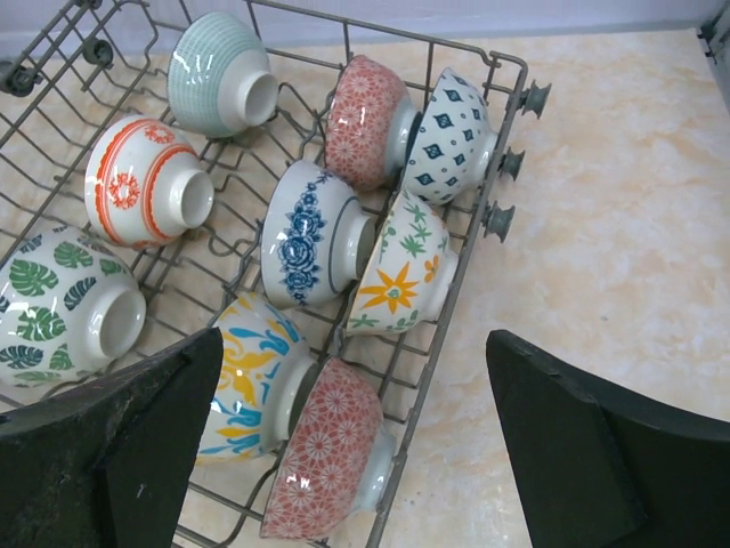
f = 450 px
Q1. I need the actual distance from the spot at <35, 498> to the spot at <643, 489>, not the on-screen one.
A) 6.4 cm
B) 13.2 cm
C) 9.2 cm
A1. C

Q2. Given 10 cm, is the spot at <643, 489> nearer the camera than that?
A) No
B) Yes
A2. B

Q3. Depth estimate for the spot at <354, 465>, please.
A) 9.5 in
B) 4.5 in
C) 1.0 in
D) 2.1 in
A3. A

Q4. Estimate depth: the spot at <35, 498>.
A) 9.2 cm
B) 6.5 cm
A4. B

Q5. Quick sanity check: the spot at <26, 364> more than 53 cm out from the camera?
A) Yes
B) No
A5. B

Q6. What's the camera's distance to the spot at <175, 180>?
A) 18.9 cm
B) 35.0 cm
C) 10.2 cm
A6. B

